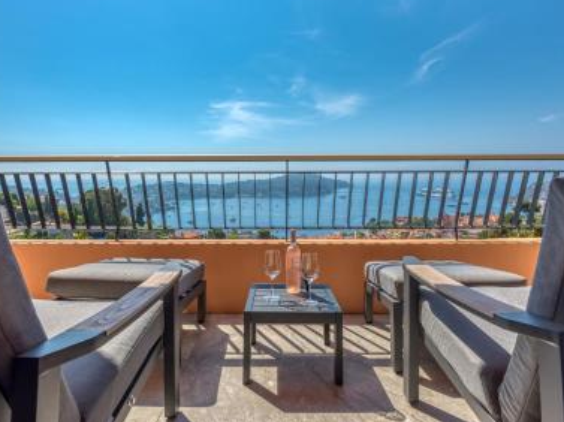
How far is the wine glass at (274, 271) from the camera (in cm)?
220.9
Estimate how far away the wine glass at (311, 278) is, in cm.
217.2
